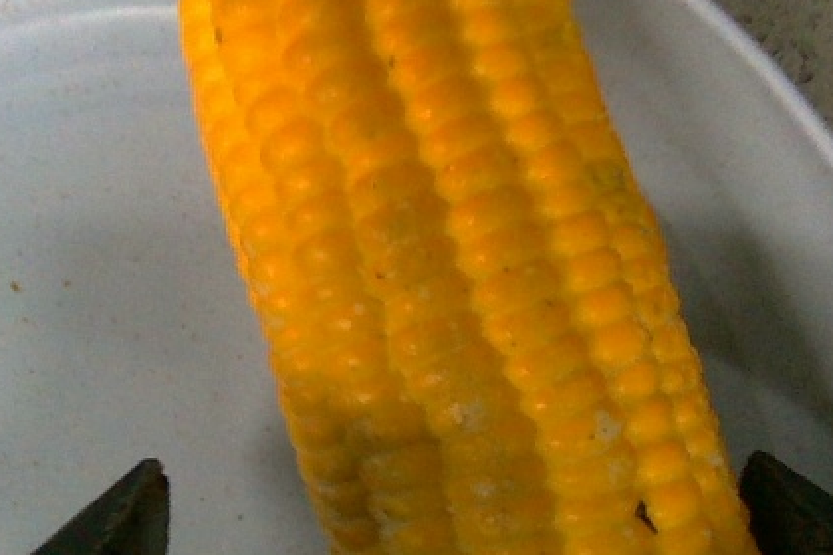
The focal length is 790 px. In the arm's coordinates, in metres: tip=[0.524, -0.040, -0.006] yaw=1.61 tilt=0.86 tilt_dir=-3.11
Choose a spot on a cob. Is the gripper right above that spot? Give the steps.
Cob: pixel (484, 391)
Where the gripper would land: (449, 477)
Error right in the image ≈ 0.001 m
Error up in the image ≈ 0.005 m
Image right, in the arm's axes = (cos(yaw), sin(yaw)) = (cos(1.61), sin(1.61)) = (-0.039, 0.999)
Image up, in the arm's axes = (-sin(yaw), cos(yaw)) = (-0.999, -0.039)
Move = error right × image right + error up × image up = 0.001 × (-0.039, 0.999) + 0.005 × (-0.999, -0.039) = (-0.005, 0.001) m
Target = tip + move = (0.524, -0.040) + (-0.005, 0.001) = (0.519, -0.039) m
Length of the move = √((-0.005)² + 0.001²) = 0.005 m
Lined up (within 0.02 m)? 0.005 < 0.02, so yes
